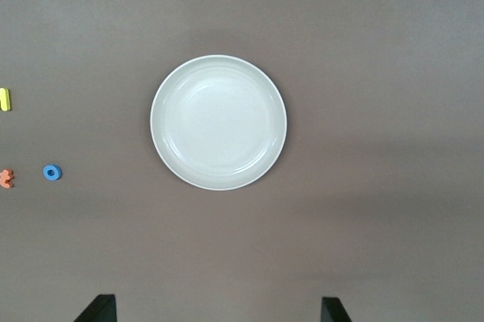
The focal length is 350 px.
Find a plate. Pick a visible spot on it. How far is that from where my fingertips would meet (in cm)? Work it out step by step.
Where the fingertips would meet: pixel (221, 304), depth: about 16.4 cm
Plate: pixel (217, 113), depth: about 52.5 cm
Ahead = object depth - fingertip depth = 52.5 - 16.4 = 36.1 cm
Right of the fingertips: about -3.0 cm
Down from the fingertips: about -15.6 cm
Total distance = sqrt(ahead^2 + right^2 + down^2) = sqrt(36.1^2 + (-3.0)^2 + (-15.6)^2) = 39.4 cm
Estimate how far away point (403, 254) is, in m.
0.59
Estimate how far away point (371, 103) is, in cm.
52.0
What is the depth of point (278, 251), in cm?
59.7
